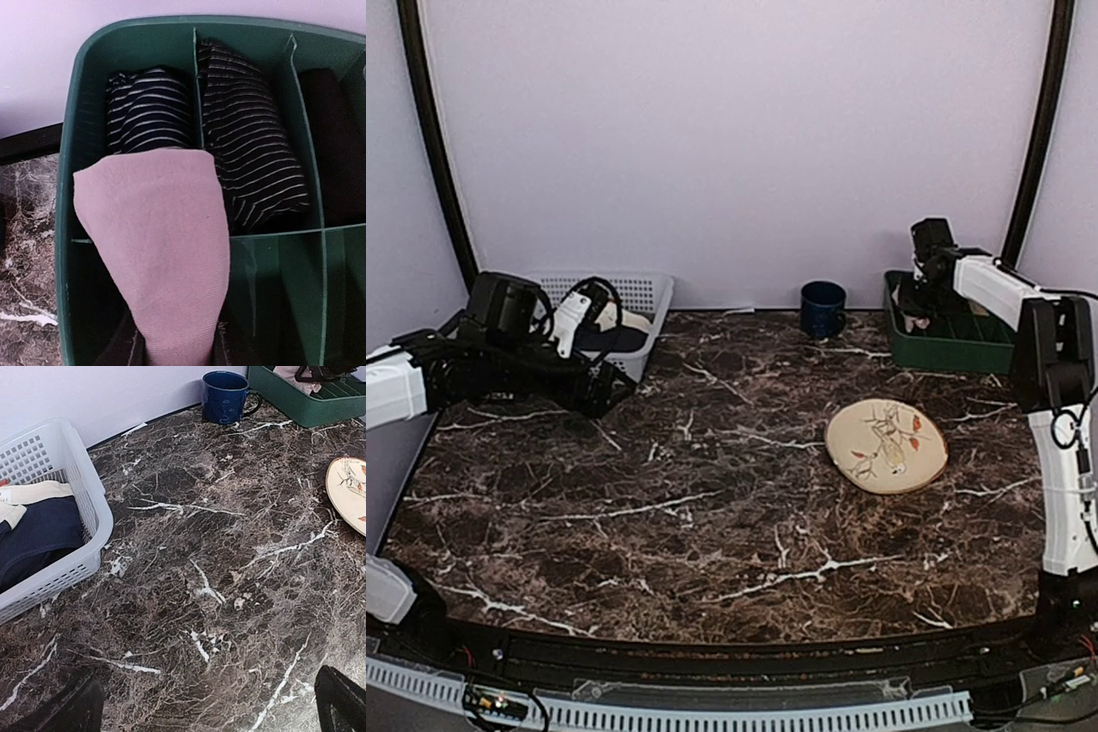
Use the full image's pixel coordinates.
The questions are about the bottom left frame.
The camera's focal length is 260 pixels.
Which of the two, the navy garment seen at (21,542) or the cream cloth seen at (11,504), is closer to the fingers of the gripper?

the navy garment

